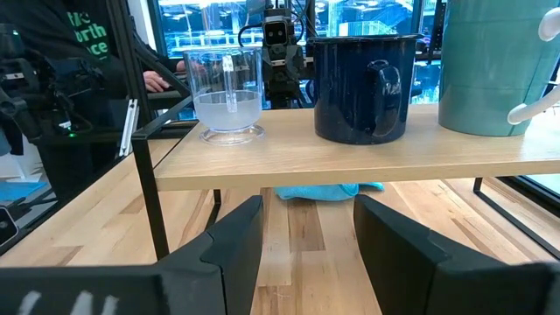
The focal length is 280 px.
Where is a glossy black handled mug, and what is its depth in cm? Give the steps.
Location: (364, 65)
Edges: (366, 36), (370, 143)
Apparent size = √((370 - 366)² + (143 - 36)²) = 107 px
True size ≈ 8.8 cm
Depth = focal length · true size / apparent size = 280 · 8.8 / 107 = 23.0 cm
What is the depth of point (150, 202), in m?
0.21
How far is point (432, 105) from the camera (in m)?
0.38
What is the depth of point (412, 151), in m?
0.24
